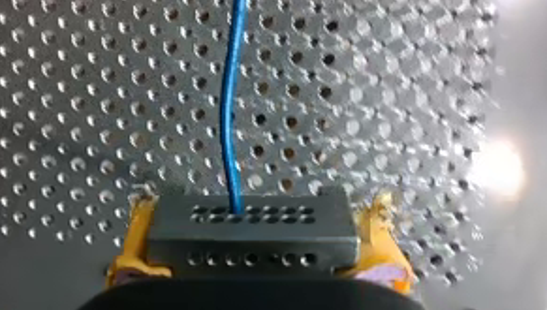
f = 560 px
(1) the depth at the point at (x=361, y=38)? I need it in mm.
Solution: Estimated at 354 mm.
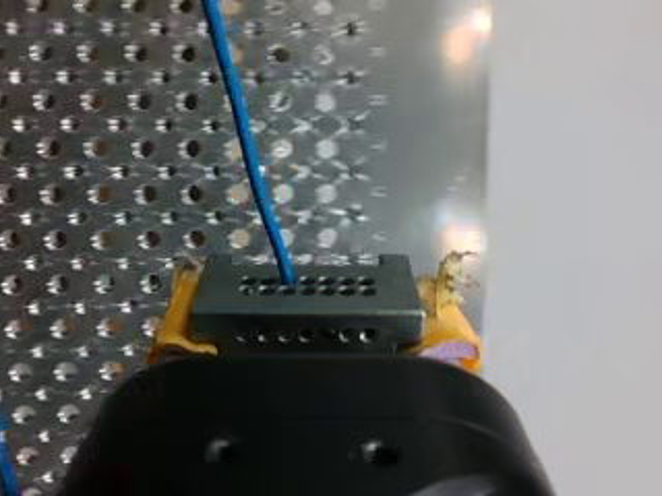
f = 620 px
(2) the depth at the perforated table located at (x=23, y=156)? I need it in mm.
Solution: Estimated at 265 mm.
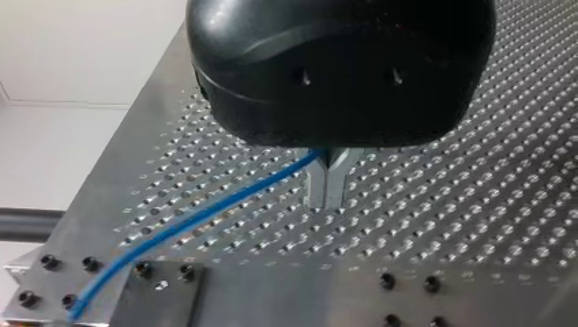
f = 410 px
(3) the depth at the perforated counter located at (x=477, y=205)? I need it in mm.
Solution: Estimated at 345 mm.
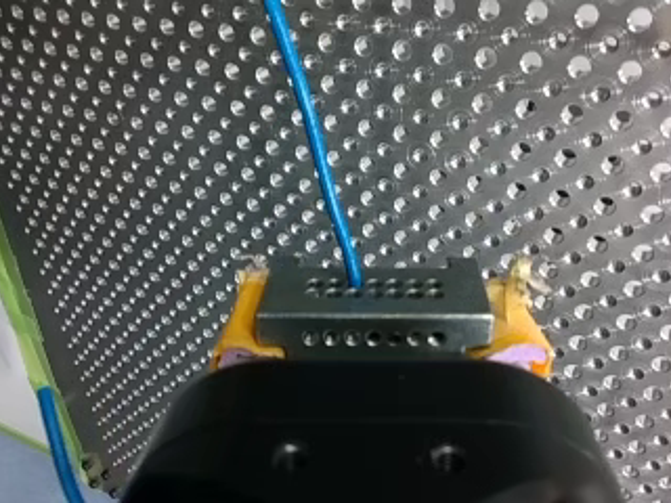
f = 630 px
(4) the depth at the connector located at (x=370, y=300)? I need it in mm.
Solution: Estimated at 118 mm.
